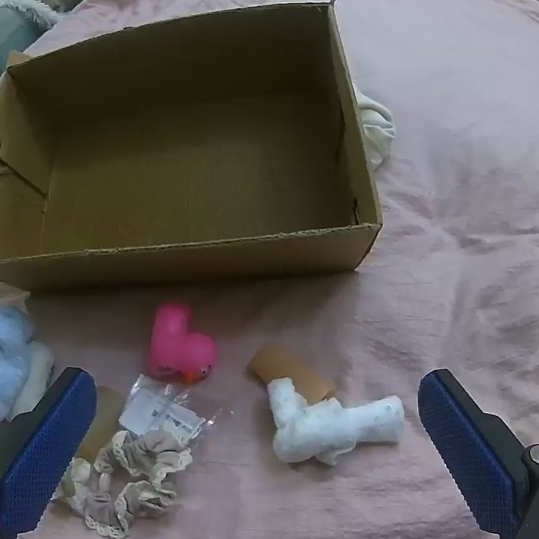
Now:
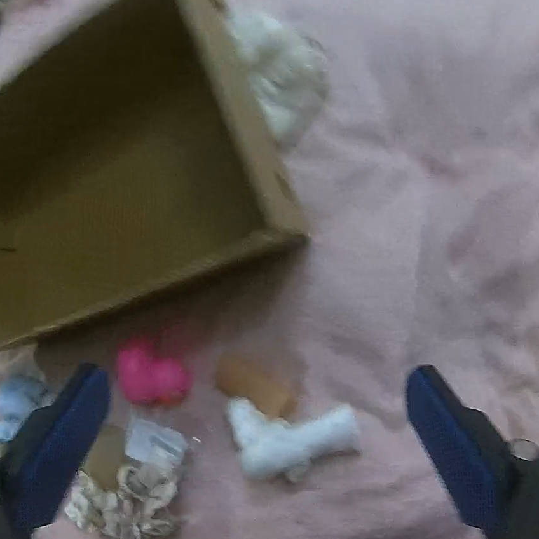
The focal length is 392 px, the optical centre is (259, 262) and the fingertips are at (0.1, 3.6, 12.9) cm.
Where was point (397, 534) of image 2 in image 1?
[427, 528]
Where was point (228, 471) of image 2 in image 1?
[243, 458]
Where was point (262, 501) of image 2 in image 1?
[283, 488]
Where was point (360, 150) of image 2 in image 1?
[409, 213]
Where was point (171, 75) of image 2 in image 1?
[279, 92]
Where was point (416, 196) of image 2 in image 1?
[454, 258]
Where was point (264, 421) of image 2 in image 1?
[306, 404]
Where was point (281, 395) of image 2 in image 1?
[323, 385]
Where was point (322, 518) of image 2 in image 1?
[356, 506]
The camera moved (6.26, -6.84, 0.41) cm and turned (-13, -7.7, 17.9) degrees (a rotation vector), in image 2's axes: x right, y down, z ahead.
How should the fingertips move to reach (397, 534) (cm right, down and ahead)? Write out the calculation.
In image 1: (427, 528)
Lens distortion: too large to triangulate
Depth by eye: about 14.1 cm
Right of the camera: about 6.4 cm
Down from the camera: about 12.6 cm
From the fingertips = (right, down, depth) - fingertips = (6.4, 12.6, 14.1) - (0.1, 3.6, 12.9) = (6.3, 9.0, 1.2) cm
If I closed now, would that point be between the fingertips? no
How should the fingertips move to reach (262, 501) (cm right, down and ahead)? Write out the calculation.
In image 1: (283, 488)
Lens distortion: too large to triangulate
Depth by eye: about 18.2 cm
Right of the camera: about 0.2 cm
Down from the camera: about 12.8 cm
From the fingertips = (right, down, depth) - fingertips = (0.2, 12.8, 18.2) - (0.1, 3.6, 12.9) = (0.1, 9.2, 5.3) cm
If I closed now, would that point be between the fingertips? no
